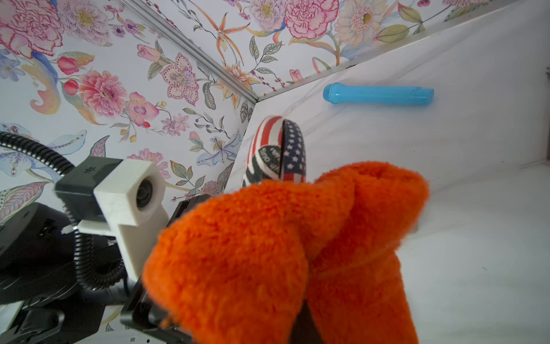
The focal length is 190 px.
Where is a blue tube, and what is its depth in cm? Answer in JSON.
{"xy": [339, 93], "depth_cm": 46.3}
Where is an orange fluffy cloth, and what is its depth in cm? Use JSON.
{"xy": [278, 244], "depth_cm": 5.8}
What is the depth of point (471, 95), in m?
0.30
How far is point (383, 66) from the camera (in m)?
0.45
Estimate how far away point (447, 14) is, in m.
0.39
